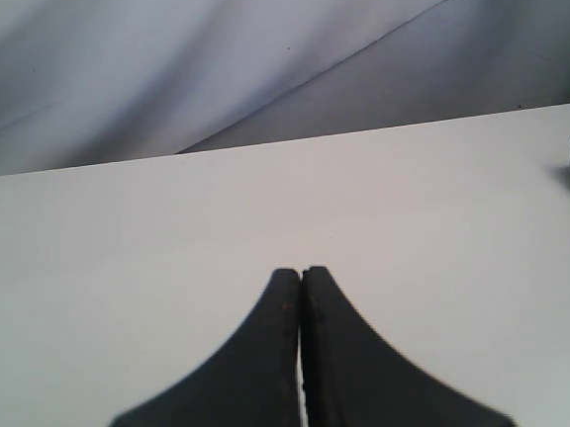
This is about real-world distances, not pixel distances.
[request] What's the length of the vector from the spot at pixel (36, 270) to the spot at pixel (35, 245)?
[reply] 48 mm
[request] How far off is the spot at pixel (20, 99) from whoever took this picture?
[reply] 875 mm
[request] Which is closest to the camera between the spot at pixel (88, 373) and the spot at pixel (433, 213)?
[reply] the spot at pixel (88, 373)
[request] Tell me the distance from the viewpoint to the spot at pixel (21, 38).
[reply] 824 mm
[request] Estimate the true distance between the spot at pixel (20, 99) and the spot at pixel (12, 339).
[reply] 614 mm
